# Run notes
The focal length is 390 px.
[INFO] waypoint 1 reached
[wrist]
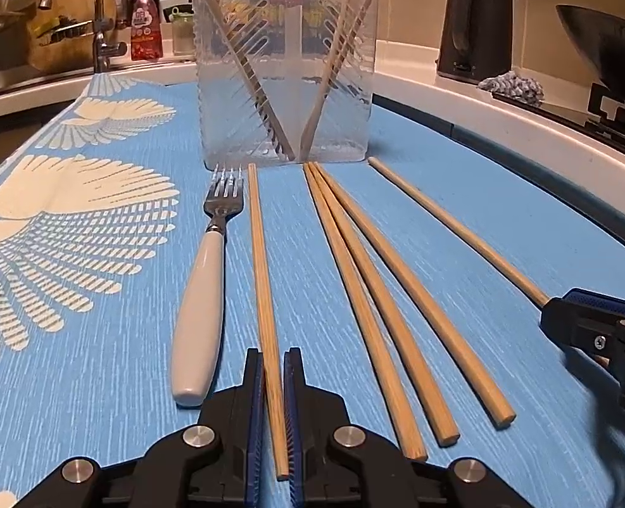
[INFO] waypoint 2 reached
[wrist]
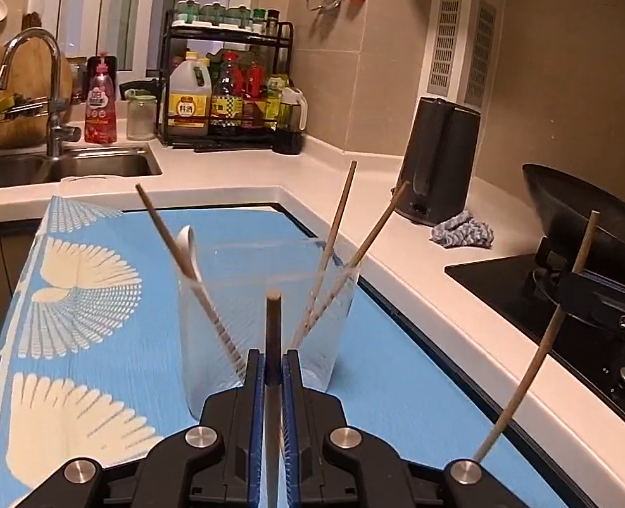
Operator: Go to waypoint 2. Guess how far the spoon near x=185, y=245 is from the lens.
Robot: 0.265m
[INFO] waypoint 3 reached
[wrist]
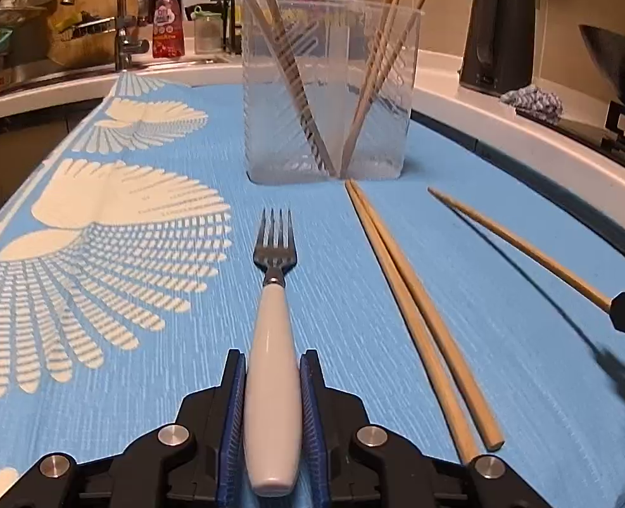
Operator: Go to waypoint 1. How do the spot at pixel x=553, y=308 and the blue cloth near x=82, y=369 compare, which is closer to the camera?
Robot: the blue cloth near x=82, y=369
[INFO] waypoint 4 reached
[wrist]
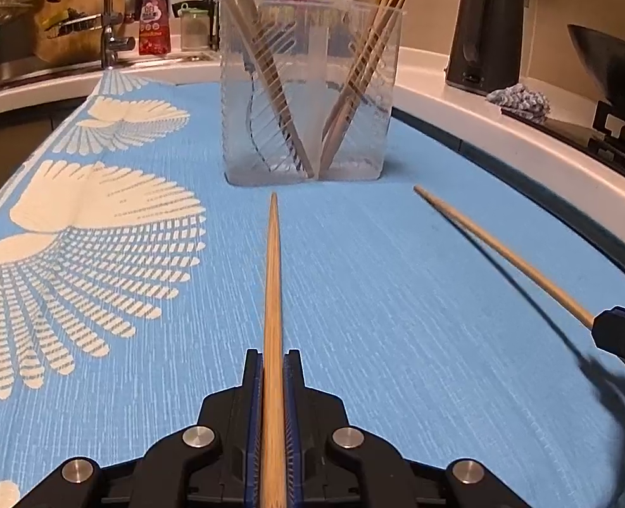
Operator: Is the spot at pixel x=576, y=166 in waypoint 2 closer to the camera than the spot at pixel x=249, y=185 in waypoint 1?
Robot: no
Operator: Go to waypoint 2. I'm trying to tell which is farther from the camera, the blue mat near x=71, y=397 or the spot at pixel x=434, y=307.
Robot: the spot at pixel x=434, y=307
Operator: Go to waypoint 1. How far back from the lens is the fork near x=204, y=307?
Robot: 0.145m
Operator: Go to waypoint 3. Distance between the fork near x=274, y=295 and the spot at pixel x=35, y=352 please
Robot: 0.115m
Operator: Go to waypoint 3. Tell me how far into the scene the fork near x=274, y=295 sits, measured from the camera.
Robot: 0.176m
